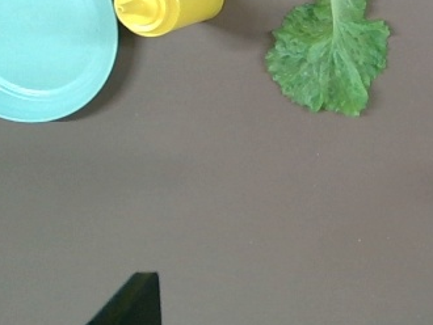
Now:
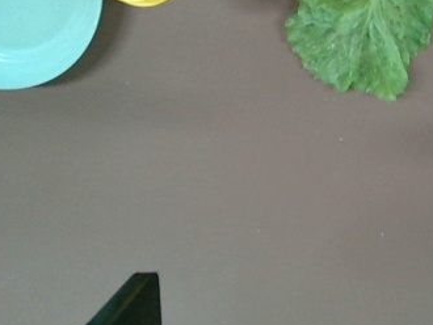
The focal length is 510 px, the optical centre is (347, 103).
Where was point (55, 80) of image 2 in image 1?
[77, 113]
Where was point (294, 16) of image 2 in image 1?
[272, 50]
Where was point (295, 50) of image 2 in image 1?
[275, 79]
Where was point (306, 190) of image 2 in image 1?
[290, 202]
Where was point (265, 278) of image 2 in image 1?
[258, 287]
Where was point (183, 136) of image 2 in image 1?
[183, 159]
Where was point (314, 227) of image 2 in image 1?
[299, 236]
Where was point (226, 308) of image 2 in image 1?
[224, 319]
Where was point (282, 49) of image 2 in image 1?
[264, 78]
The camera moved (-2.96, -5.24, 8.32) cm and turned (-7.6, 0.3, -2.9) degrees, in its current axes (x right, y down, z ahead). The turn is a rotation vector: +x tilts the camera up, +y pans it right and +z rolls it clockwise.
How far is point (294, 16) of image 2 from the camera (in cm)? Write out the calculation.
Same point in image 1: (272, 50)
Lens distortion: small
Corrected for the turn = (272, 50) rotated by (7.6, -0.3, 2.9) degrees = (272, -24)
Parallax in y = -24 − 16 = -40 px
Pixels from centre = -24 − 103 = -127 px
Depth = (focal length × move down − pixels from centre × move ahead) / parallax = (510 × (-5.24) − (-127) × 8.32) / (-40) = (-2672.4 − (-1056.64)) / (-40) = -1615.76 / (-40) = 40.4 cm
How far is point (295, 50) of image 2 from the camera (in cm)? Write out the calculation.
Same point in image 1: (275, 79)
Lens distortion: small
Corrected for the turn = (275, 79) rotated by (7.6, -0.3, 2.9) degrees = (274, 7)
Parallax in y = 7 − 50 = -43 px
Pixels from centre = 7 − 103 = -96 px
Depth = (focal length × move down − pixels from centre × move ahead) / parallax = (510 × (-5.24) − (-96) × 8.32) / (-43) = (-2672.4 − (-798.72)) / (-43) = -1873.68 / (-43) = 43.6 cm
